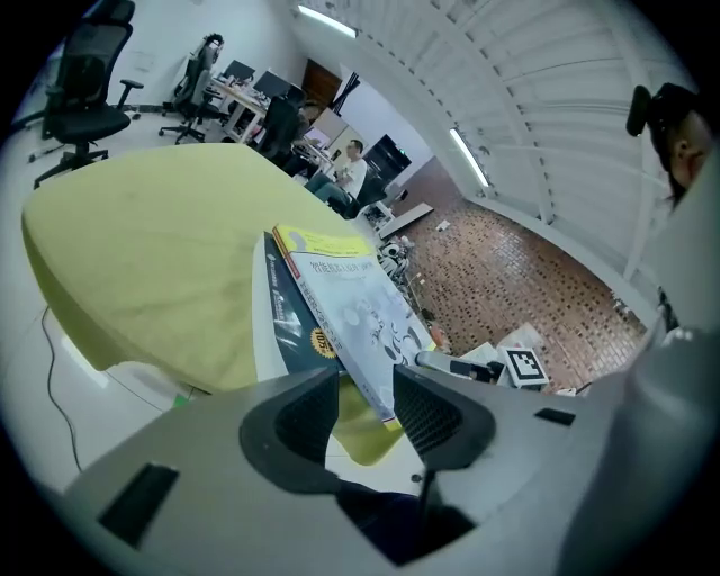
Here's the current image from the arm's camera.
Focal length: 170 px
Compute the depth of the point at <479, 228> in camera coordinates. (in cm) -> Roughly 289.4 cm
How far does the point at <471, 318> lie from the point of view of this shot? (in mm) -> Roughly 2178 mm
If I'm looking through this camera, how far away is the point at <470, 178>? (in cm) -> Roughly 316.9 cm
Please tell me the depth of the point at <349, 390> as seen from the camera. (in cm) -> Roughly 18.2 cm
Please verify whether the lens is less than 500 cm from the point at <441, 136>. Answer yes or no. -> Yes
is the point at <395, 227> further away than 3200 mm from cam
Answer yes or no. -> Yes
